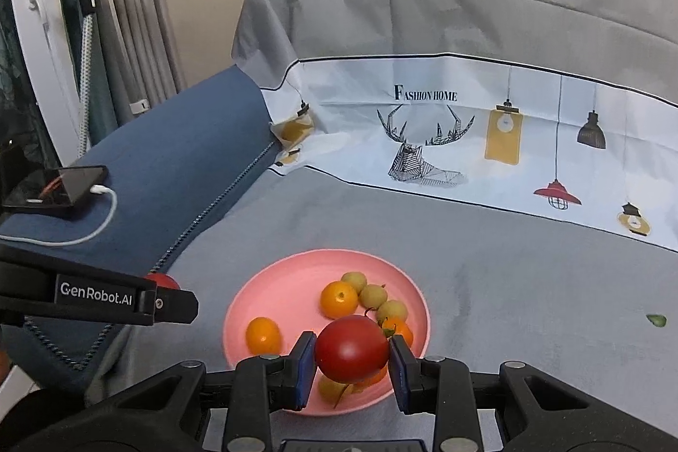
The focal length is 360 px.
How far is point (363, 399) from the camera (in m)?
0.287
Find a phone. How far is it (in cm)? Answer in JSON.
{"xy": [46, 191], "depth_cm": 29.8}
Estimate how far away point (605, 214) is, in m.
0.461
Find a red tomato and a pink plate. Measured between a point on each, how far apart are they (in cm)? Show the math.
Red tomato: at (352, 346), depth ≈ 13.1 cm
Pink plate: at (285, 292), depth ≈ 39.3 cm
Gap in the image plane ≈ 7.5 cm
Depth gap = 39.3 − 13.1 = 26.2 cm
Total distance = √(gap in the image plane² + depth gap²) = √(7.5² + 26.2²) = 27.3 cm
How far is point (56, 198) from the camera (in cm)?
28.7
